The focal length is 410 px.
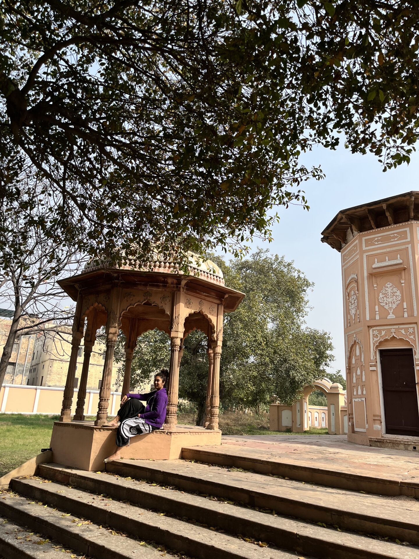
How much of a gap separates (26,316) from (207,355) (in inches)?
296

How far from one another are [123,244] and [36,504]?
160 inches

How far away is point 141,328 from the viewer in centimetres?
1090

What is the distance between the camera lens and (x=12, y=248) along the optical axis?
22.1 ft

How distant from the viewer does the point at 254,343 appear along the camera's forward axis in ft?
58.0

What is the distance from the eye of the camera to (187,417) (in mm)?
23203

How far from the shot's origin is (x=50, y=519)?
5.06 m

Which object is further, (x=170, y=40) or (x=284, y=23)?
(x=170, y=40)

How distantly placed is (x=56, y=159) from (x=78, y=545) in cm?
492

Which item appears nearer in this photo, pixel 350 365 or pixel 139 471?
pixel 139 471

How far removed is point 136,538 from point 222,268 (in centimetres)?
1607

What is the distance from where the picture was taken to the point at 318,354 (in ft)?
76.9

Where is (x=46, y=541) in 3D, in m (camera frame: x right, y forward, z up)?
(-1.87, 4.69, -3.00)

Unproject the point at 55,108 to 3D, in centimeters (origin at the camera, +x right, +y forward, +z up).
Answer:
(-194, 514, 215)

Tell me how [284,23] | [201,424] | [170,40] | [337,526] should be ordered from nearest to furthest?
1. [284,23]
2. [337,526]
3. [170,40]
4. [201,424]

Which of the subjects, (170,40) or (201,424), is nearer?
(170,40)

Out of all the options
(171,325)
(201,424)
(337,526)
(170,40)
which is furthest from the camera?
(201,424)

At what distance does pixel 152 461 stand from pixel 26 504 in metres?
1.93

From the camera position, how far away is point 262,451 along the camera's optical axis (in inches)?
282

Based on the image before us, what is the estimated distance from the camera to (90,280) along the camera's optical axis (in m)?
8.52

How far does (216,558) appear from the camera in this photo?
3662 mm

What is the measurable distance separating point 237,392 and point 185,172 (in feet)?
42.9

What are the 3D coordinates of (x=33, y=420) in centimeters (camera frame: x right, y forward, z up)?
(-916, 2122, -730)
